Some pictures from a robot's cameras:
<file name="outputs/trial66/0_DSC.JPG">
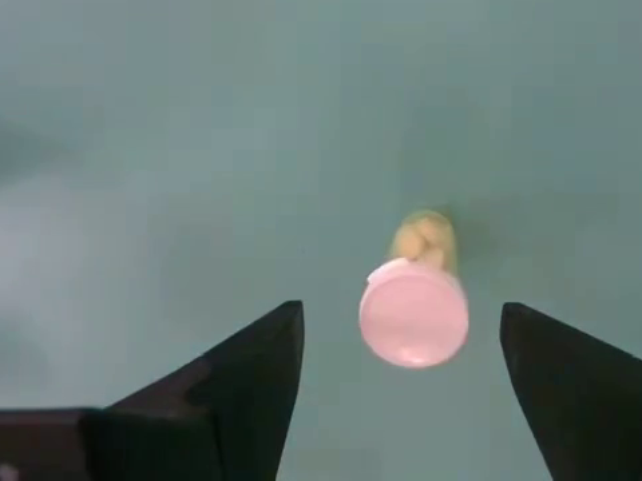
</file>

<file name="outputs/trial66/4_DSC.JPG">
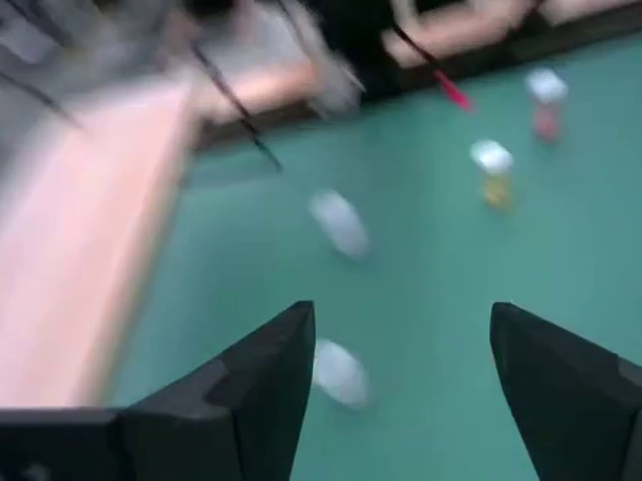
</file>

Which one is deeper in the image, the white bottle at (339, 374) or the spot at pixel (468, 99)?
the spot at pixel (468, 99)
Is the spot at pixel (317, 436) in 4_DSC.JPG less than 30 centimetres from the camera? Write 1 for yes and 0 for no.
0
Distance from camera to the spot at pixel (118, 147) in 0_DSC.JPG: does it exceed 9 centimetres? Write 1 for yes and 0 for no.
1
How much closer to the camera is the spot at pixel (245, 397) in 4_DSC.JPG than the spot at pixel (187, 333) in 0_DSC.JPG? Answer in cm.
15.4 centimetres
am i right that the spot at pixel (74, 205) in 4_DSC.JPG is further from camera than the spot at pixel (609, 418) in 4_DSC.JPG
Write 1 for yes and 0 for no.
1
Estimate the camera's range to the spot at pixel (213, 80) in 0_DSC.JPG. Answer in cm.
16.9 centimetres
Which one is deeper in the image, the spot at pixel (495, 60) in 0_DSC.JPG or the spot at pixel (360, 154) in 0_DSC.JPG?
the spot at pixel (360, 154) in 0_DSC.JPG
